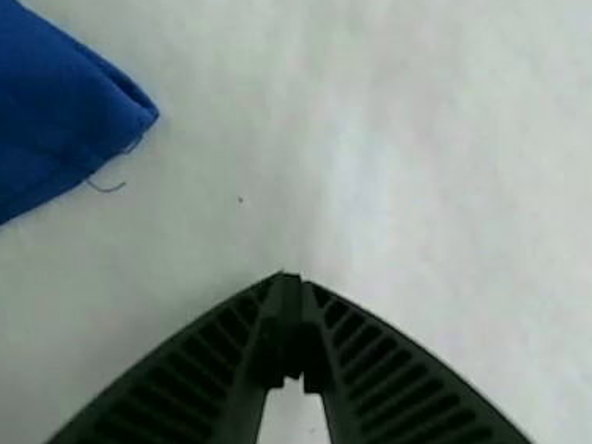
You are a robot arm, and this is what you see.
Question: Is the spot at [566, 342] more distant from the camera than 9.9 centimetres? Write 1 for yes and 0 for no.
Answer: 1

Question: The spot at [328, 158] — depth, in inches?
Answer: Close to 5.2 inches.

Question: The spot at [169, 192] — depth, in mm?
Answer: Maybe 139 millimetres.

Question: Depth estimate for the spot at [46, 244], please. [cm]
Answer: Estimated at 14.5 centimetres.

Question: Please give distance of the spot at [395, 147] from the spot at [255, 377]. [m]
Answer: Around 0.049 metres, point to point.

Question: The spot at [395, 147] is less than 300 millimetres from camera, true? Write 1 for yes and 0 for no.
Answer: 1

